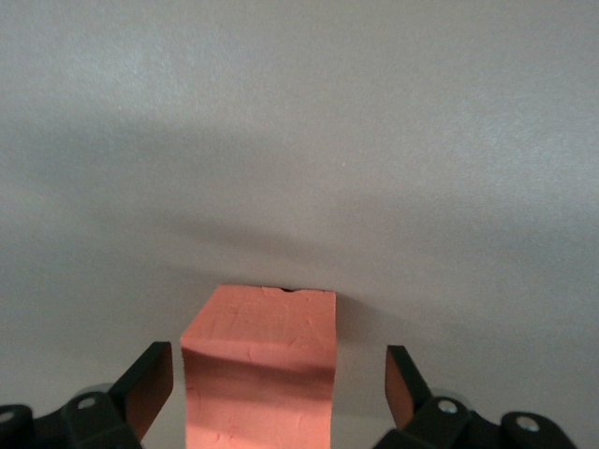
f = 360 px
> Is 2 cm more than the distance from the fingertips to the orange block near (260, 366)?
no
